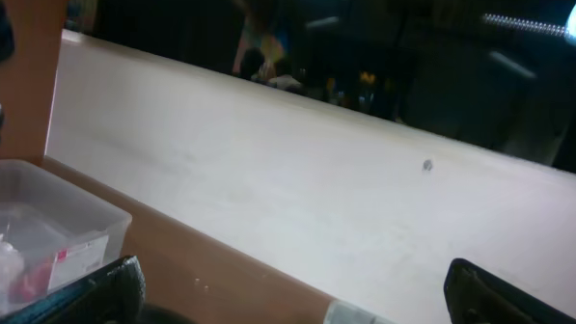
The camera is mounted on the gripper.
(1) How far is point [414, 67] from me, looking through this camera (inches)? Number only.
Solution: 23.6
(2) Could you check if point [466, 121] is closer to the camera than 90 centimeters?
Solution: Yes.
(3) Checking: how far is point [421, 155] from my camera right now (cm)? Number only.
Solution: 59.6
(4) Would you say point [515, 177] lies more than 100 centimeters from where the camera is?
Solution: No.
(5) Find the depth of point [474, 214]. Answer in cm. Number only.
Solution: 57.2
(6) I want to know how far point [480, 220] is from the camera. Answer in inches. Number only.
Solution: 22.4
